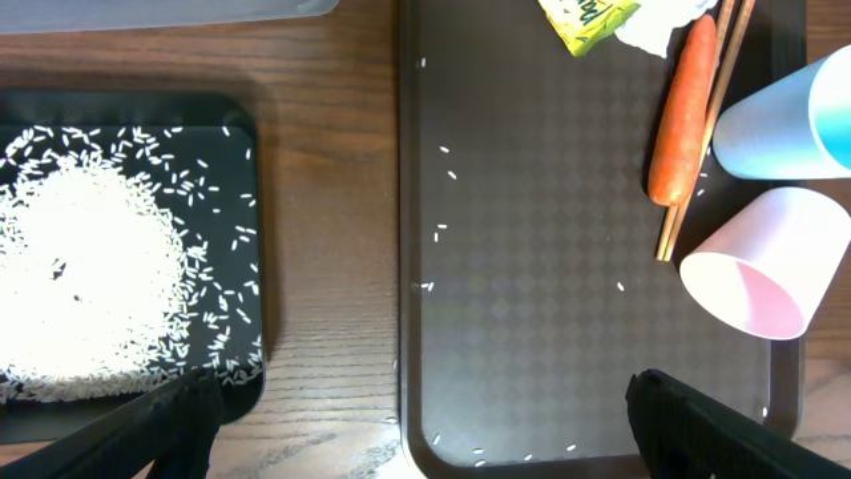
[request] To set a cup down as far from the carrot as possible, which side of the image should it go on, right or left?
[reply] Left
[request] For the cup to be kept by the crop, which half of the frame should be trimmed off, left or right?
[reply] Left
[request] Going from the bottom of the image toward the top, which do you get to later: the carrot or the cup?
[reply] The carrot
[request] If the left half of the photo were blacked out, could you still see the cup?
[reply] Yes
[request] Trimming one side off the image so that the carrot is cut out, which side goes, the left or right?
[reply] Right
